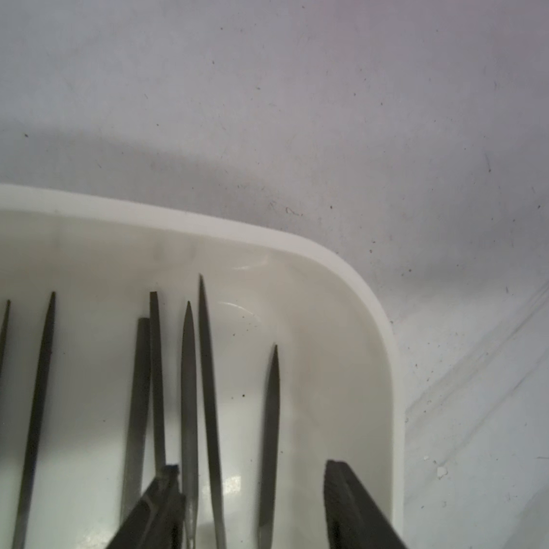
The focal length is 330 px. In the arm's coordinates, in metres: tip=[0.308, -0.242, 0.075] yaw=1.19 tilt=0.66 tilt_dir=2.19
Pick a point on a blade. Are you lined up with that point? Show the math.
Blade: at (209, 398)
Where the gripper would land if lowered vertically: (196, 419)
Offset right in the picture ≈ 0.006 m
Offset up in the picture ≈ 0.008 m
Picture right, in the arm's axes = (cos(yaw), sin(yaw)) = (cos(1.19), sin(1.19)) = (0.372, 0.928)
Picture up, in the arm's axes = (-sin(yaw), cos(yaw)) = (-0.928, 0.372)
Move = offset right × picture right + offset up × picture up = 0.006 × (0.372, 0.928) + 0.008 × (-0.928, 0.372) = (-0.005, 0.009) m
New position = tip + move = (0.308, -0.242) + (-0.005, 0.009) = (0.303, -0.233) m
Length of the move = √((-0.005)² + 0.009²) = 0.010 m
Lined up (within 0.02 m)? 0.010 < 0.02, so yes
